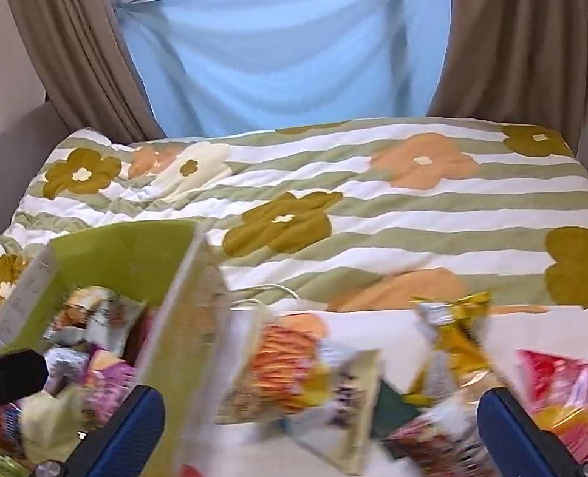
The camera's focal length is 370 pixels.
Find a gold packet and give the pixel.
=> column 457, row 345
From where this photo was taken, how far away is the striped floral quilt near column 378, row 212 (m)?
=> approximately 0.827 m
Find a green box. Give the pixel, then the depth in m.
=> column 123, row 254, 0.429 m
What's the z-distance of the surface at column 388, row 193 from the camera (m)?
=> approximately 0.877 m
